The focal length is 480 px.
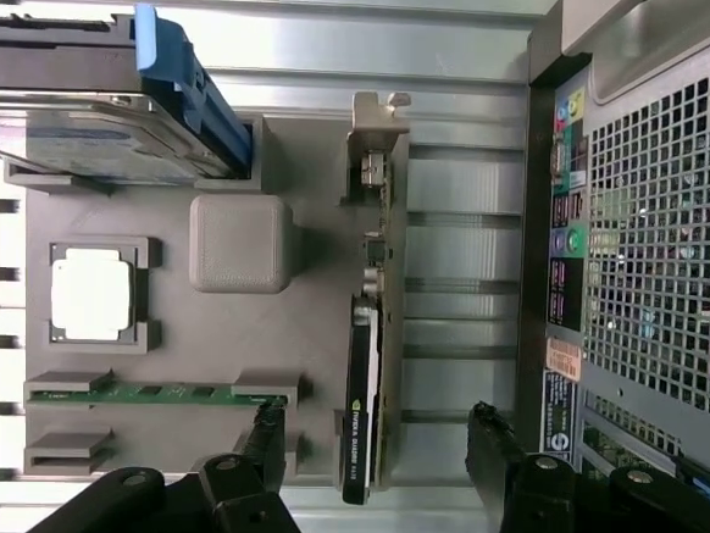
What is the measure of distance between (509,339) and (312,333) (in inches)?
4.68

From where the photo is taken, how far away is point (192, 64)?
0.459 feet

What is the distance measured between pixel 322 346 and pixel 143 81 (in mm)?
186

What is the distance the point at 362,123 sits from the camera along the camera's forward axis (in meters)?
0.160

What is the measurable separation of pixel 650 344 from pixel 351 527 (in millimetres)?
204

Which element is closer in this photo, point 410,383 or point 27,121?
point 27,121

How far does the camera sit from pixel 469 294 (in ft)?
0.951

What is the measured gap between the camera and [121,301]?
0.261 m

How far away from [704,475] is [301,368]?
0.635 feet

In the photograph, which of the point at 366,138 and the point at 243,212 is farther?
the point at 366,138

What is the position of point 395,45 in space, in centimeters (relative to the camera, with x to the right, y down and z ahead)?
(2.4, -13.1, 28.5)

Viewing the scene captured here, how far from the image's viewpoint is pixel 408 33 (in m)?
0.285

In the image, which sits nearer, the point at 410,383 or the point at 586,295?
the point at 586,295

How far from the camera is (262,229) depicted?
139 mm

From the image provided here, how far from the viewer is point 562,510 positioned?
8.2cm

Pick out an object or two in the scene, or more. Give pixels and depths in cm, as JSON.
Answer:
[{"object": "gpu", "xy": [366, 397], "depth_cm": 20.7}]

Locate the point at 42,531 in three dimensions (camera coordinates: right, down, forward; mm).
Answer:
(-50, 43, 76)

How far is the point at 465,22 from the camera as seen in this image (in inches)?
11.24
